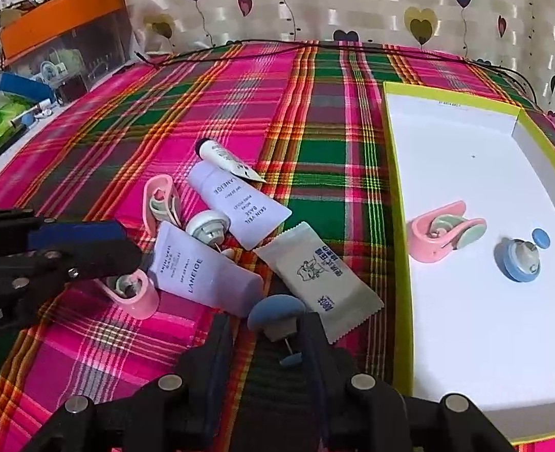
The depth at the spot at [227, 356] is 9.9 centimeters.
As the crow flies, the spot at [101, 123] to the spot at [325, 54] is 34.9 centimeters.
The photo places the spot at [314, 131] at a depth of 26.7 centimeters.
As for the spot at [349, 321] and the spot at [101, 123], the farther away is the spot at [101, 123].
In camera coordinates, the spot at [387, 214] has a depth of 19.0 centimeters.
